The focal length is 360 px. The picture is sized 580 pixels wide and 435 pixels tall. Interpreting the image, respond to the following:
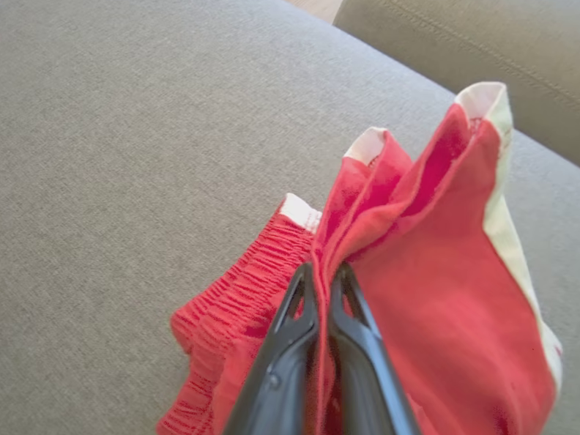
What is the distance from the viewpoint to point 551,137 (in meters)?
0.37

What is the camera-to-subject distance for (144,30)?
1.090ft

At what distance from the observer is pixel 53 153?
259 mm

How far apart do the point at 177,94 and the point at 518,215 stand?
0.26 metres

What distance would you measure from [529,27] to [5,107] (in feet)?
1.65

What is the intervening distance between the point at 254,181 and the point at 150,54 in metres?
0.16

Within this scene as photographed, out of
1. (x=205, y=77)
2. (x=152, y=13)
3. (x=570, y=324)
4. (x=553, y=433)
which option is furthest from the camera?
(x=152, y=13)

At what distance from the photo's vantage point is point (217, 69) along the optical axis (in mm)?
302

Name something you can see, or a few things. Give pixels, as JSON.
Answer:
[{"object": "red fabric", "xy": [434, 256]}]

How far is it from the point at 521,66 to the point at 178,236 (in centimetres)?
39.7

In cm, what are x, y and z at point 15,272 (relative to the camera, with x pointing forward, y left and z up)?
(21.8, 16.0, -3.2)

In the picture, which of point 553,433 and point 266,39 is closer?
point 553,433

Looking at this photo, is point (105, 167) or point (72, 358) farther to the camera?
point (105, 167)

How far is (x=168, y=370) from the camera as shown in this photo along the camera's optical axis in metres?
0.19

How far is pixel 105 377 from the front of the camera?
187mm

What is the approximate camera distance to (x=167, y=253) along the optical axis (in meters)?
0.22

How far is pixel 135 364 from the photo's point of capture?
7.46 inches

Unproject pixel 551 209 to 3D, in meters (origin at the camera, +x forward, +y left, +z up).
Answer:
(0.239, -0.183, 0.006)
